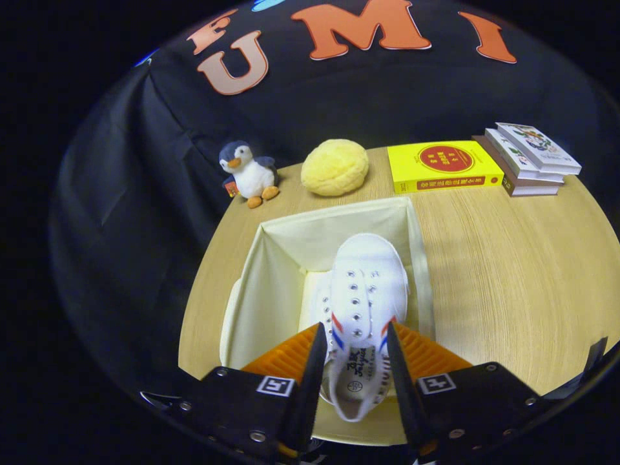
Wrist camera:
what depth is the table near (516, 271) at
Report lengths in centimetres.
~21.2 centimetres
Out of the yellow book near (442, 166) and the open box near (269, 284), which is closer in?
The open box
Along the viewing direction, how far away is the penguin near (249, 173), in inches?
~22.5 inches
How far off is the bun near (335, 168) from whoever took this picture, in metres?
~0.433 metres
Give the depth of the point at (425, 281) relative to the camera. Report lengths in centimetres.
~14.9 centimetres
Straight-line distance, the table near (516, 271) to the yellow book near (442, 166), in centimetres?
~30.6 centimetres
